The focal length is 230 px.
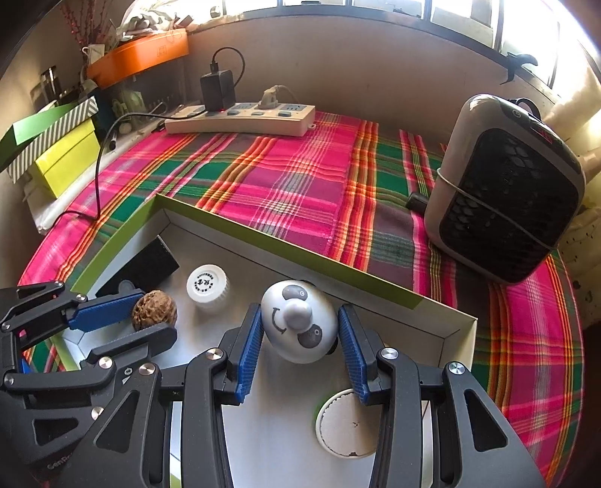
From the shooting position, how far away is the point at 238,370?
72 millimetres

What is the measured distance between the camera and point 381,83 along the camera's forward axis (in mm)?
312

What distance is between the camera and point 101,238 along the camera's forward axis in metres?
0.178

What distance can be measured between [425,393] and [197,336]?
12.6cm

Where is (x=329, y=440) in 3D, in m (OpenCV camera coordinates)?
(0.013, 0.077, 0.070)

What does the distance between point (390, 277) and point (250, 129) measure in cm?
26.9

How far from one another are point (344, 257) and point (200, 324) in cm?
10.9

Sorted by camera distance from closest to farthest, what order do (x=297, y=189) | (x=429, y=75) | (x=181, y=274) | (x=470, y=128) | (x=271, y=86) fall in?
(x=470, y=128) → (x=181, y=274) → (x=297, y=189) → (x=429, y=75) → (x=271, y=86)

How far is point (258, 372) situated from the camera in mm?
116

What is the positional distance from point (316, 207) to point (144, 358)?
0.170m

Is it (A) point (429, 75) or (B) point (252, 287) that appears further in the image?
(A) point (429, 75)

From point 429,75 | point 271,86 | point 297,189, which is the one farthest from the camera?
point 271,86

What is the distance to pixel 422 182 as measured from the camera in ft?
0.754

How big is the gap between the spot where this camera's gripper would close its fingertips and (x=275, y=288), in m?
0.025

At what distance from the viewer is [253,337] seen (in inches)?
3.64

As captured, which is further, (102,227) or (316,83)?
(316,83)

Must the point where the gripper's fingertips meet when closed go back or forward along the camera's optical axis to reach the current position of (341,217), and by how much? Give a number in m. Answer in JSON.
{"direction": "forward", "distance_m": 0.060}

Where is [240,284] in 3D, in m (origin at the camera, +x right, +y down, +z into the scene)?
(-0.038, 0.022, 0.149)

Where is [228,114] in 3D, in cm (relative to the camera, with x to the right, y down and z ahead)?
(-10.3, -20.4, 28.8)

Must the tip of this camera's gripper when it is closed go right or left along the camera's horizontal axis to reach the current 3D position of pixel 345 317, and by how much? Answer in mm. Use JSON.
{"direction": "right", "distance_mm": 22}

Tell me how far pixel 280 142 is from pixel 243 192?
10.8cm

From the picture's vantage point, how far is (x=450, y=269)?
0.514ft

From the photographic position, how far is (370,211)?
19.4 cm

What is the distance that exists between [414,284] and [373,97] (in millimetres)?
362

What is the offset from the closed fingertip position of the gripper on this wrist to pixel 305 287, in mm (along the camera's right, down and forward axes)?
(3, -18, -10)

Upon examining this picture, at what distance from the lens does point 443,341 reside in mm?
118

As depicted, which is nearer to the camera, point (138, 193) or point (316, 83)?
point (138, 193)
